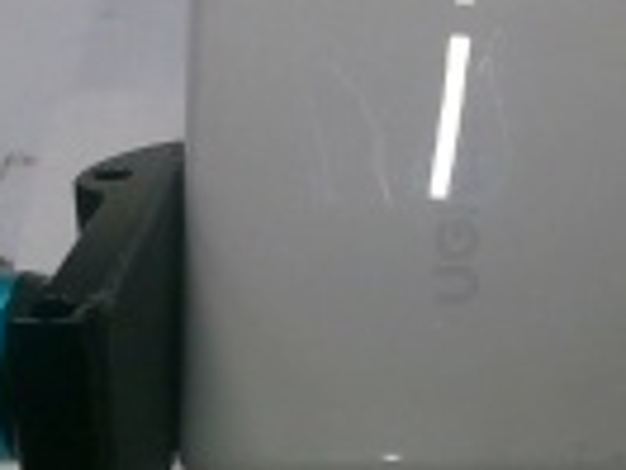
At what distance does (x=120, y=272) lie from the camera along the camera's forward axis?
7.6 centimetres

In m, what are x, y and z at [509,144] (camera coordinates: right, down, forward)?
(0.017, -0.008, 0.090)

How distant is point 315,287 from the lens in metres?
0.090

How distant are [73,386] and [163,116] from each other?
222mm

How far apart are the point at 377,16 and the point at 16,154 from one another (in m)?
0.225

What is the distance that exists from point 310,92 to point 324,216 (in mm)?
11

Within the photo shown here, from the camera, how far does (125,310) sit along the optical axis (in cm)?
7.6

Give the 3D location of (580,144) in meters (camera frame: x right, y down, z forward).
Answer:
(0.024, -0.008, 0.090)

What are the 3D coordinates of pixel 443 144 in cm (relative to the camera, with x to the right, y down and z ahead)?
(1.2, -0.8, 9.1)

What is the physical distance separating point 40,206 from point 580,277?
8.66 inches

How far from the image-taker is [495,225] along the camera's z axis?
0.294 feet

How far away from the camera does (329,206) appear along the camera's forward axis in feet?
0.297

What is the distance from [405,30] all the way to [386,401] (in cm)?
3.3

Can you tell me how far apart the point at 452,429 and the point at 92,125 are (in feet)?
0.730

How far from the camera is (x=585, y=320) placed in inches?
3.49

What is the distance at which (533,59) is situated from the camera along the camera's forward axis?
9.1 cm

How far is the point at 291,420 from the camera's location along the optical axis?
9.1 cm

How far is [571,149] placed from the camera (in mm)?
90
